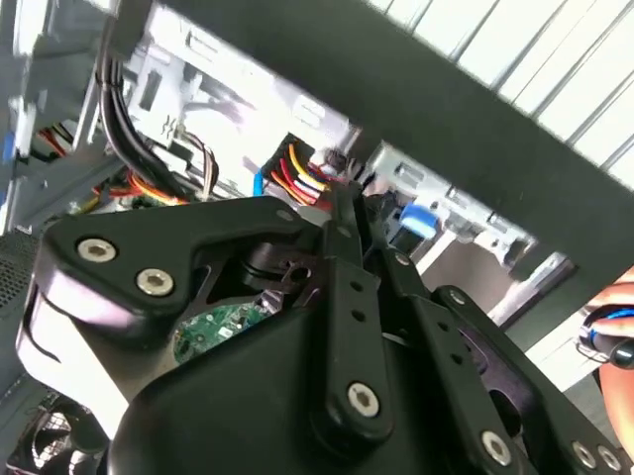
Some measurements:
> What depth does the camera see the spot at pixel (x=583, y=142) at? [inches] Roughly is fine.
Looks like 12 in.
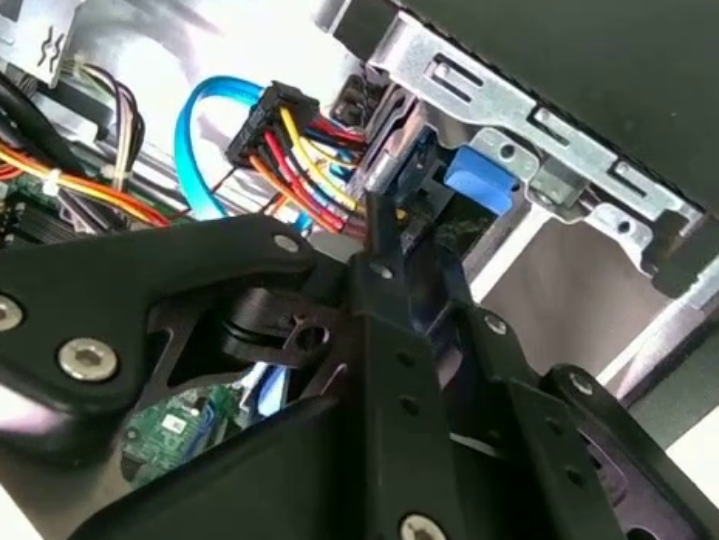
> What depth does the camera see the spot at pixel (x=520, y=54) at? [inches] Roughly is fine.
Looks like 5 in.
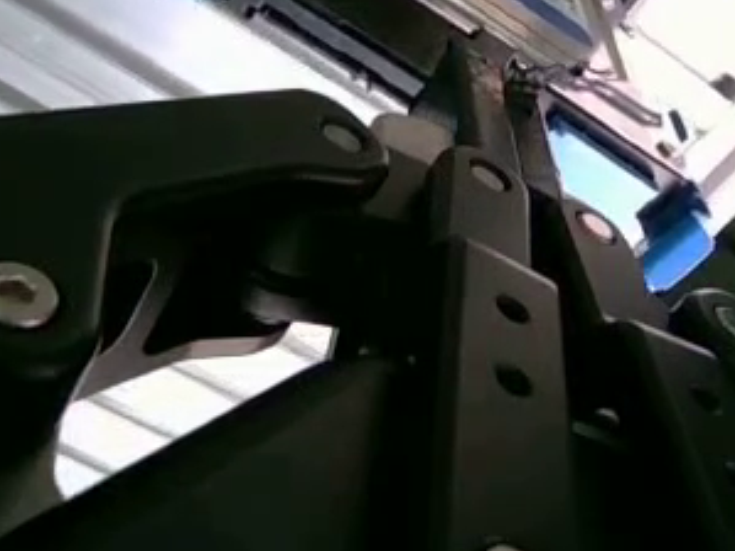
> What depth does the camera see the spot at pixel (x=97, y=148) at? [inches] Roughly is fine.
Looks like 4 in.
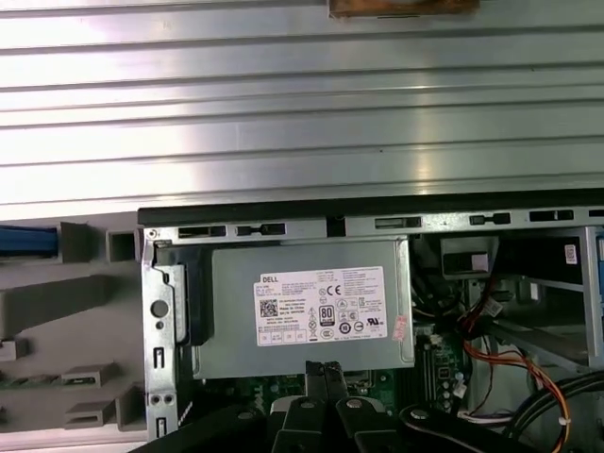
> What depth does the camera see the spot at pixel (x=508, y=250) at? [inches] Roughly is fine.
Looks like 12 in.
